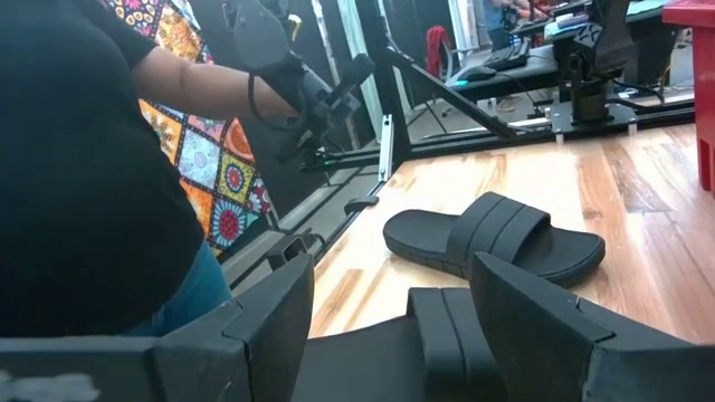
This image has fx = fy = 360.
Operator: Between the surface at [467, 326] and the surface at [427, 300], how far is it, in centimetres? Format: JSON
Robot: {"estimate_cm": 4.1}
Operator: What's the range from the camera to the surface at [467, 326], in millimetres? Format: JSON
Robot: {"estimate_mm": 241}
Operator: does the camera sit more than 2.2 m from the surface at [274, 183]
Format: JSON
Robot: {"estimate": true}
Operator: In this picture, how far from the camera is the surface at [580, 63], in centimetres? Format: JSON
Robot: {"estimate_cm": 61.1}
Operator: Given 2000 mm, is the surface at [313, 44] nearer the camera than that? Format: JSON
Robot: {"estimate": false}
